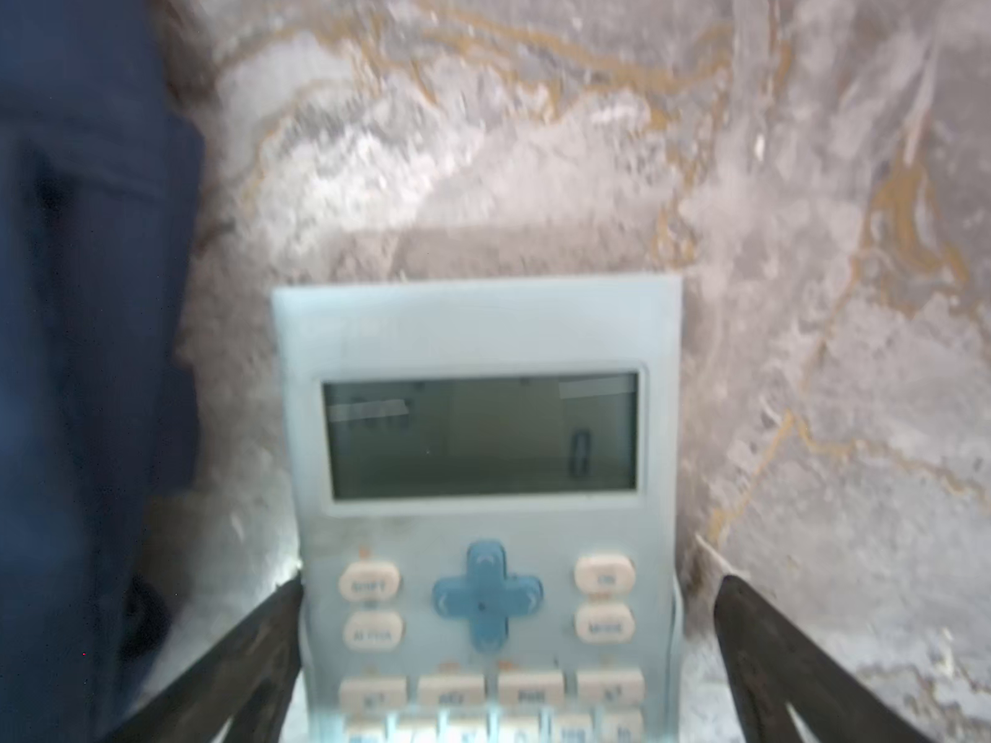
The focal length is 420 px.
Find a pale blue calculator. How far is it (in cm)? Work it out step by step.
Pixel: (483, 404)
Endpoints: (297, 510), (674, 508)
Size in pixels = √((674 − 297)² + (510 − 508)²) = 377 px
Actual size ≈ 7.4 cm
Distance = focal length × actual size ÷ size in pixels = 420 × 7.4 ÷ 377 = 8.2 cm
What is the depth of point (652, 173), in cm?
8.8
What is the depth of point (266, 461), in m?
0.10
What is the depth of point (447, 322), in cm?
7.6
